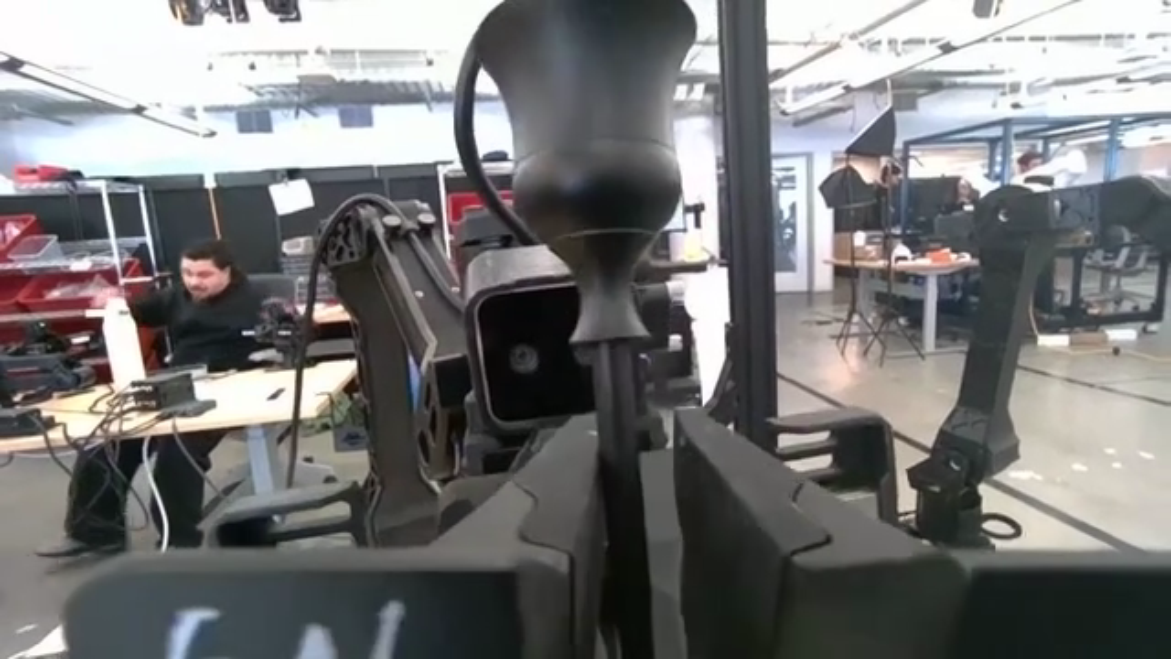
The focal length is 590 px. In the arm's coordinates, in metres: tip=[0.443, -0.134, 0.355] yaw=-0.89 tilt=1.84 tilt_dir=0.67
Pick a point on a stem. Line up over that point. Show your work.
Stem: pixel (619, 421)
Going straight down, the gripper lands at: (645, 438)
Error right in the image ≈ -0.005 m
Error up in the image ≈ -0.010 m (measured in the arm's xy plane; from this camera angle, the point appears above the landing spot)
Image right, in the arm's axes = (cos(yaw), sin(yaw)) = (cos(-0.89), sin(-0.89)) = (0.629, -0.777)
Image up, in the arm's axes = (-sin(yaw), cos(yaw)) = (0.777, 0.629)
Move = error right × image right + error up × image up = -0.005 × (0.629, -0.777) + (-0.010) × (0.777, 0.629) = (-0.011, -0.002) m
Goal = tip + move = (0.443, -0.134) + (-0.011, -0.002) = (0.432, -0.136) m
Length of the move = √((-0.011)² + (-0.002)²) = 0.011 m
Lined up before the move (within 0.02 m)? 0.011 < 0.02, so yes
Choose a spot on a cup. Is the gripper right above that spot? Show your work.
Cup: pixel (586, 110)
Going straight down, the gripper lands at: (645, 438)
Error right in the image ≈ -0.009 m
Error up in the image ≈ -0.005 m (measured in the arm's xy plane; from this camera angle, the point appears above the landing spot)
Image right, in the arm's axes = (cos(yaw), sin(yaw)) = (cos(-0.89), sin(-0.89)) = (0.629, -0.777)
Image up, in the arm's axes = (-sin(yaw), cos(yaw)) = (0.777, 0.629)
Move = error right × image right + error up × image up = -0.009 × (0.629, -0.777) + (-0.005) × (0.777, 0.629) = (-0.010, 0.004) m
Goal = tip + move = (0.443, -0.134) + (-0.010, 0.004) = (0.433, -0.130) m
Length of the move = √((-0.010)² + 0.004²) = 0.011 m
Lined up (within 0.02 m)? 0.011 < 0.02, so yes
